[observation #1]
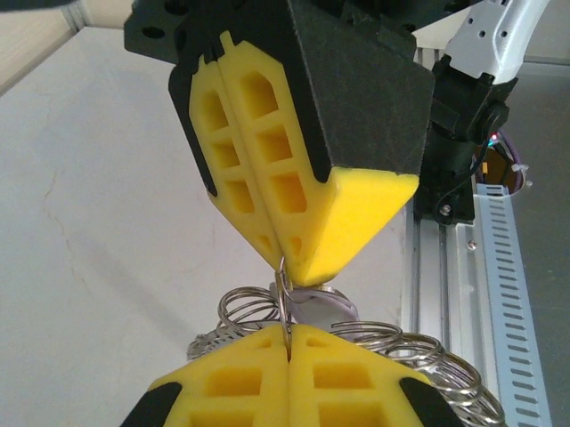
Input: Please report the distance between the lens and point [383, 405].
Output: Roughly 58 millimeters.
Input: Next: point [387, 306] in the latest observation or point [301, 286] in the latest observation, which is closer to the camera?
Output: Point [301, 286] in the latest observation.
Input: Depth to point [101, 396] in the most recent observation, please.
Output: Its depth is about 320 millimeters.
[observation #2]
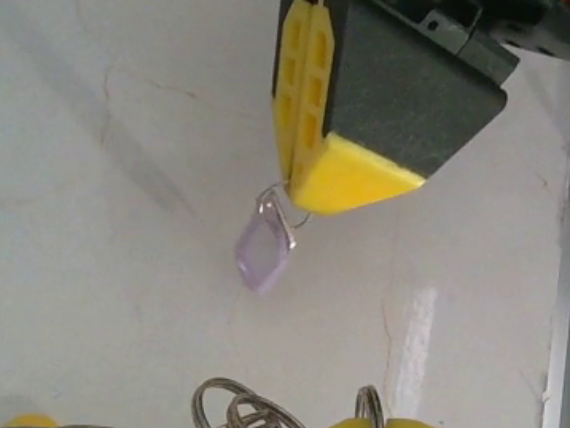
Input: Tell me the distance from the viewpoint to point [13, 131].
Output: About 257 millimeters from the camera.
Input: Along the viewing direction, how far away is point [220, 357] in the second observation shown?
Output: Around 243 millimeters.
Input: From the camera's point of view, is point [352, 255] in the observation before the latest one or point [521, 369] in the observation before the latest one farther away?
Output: Point [521, 369] in the observation before the latest one, by depth.
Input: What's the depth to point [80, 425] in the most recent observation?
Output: About 223 millimeters from the camera.
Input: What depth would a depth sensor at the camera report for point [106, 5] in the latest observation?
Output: About 289 millimeters from the camera.
